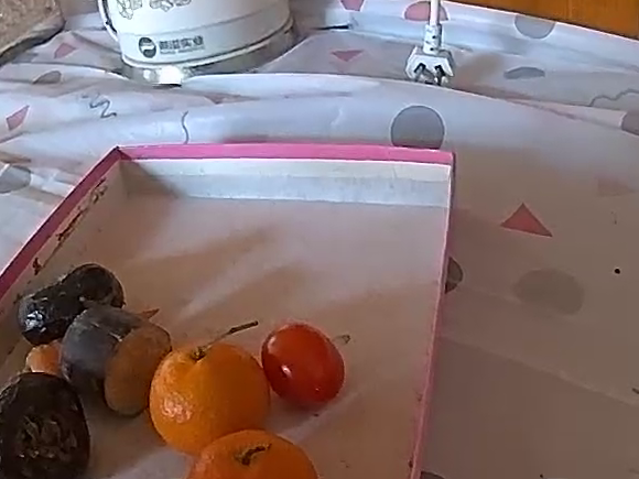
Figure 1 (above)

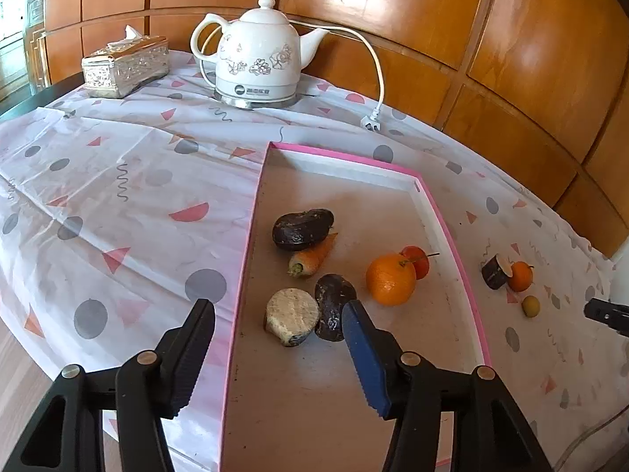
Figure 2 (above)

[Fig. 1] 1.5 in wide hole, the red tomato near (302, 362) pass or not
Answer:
Yes.
